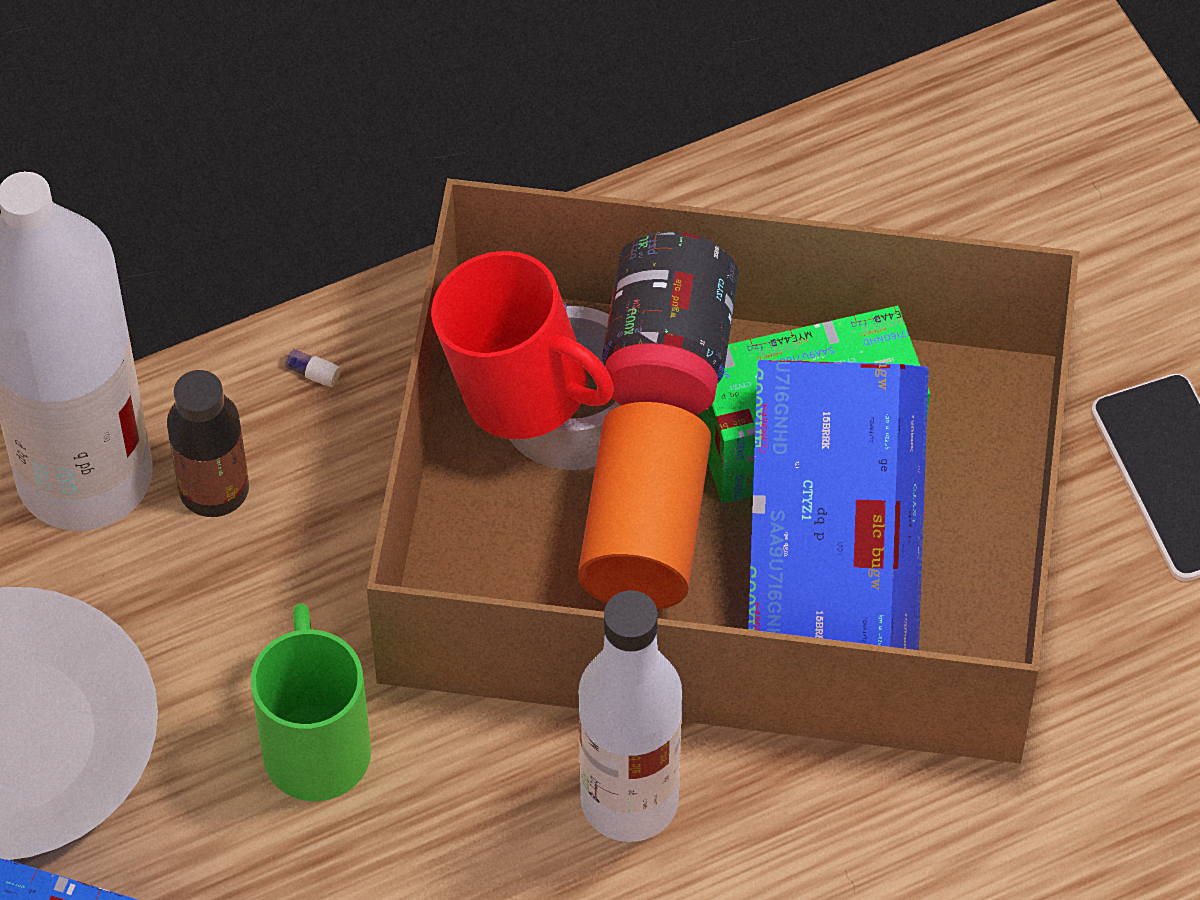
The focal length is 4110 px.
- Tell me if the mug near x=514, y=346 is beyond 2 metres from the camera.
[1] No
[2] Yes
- [2]
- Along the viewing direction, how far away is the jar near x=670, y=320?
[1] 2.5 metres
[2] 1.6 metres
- [1]
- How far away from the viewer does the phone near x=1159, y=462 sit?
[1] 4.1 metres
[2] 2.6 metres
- [2]
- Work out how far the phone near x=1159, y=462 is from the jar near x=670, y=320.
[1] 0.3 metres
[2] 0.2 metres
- [1]
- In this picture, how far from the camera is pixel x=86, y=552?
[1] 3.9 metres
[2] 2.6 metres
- [2]
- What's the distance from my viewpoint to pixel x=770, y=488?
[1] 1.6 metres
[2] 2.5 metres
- [2]
